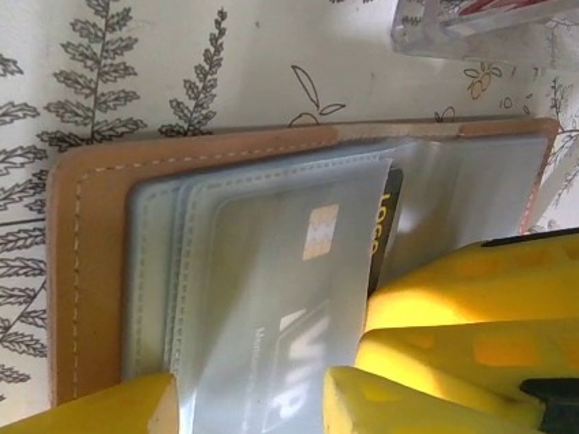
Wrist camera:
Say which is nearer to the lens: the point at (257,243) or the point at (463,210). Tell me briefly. It's the point at (257,243).
